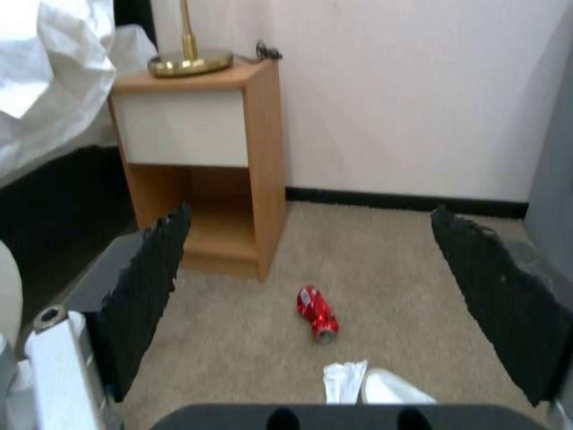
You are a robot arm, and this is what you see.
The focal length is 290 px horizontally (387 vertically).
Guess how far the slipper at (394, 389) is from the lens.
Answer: 57.2 cm
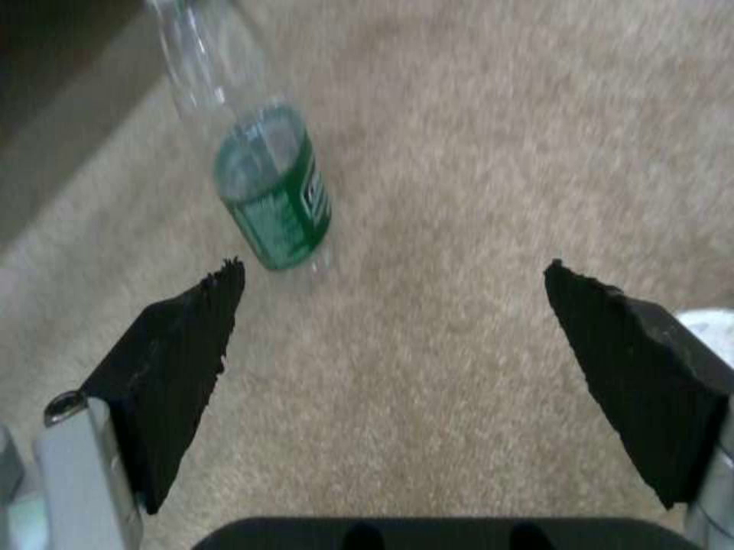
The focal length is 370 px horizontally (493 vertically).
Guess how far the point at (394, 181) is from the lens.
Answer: 29.9 cm
